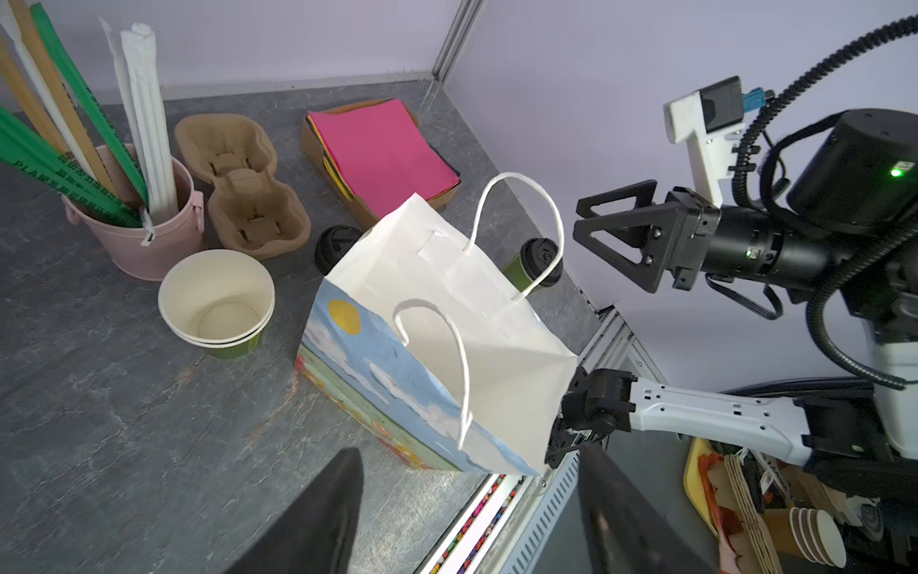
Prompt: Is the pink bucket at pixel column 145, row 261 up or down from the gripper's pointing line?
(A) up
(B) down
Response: B

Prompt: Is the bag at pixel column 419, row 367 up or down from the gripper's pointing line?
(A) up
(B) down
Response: B

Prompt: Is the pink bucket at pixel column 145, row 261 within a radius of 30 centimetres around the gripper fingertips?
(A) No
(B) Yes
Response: A

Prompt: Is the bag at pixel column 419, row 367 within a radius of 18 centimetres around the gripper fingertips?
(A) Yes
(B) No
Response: A

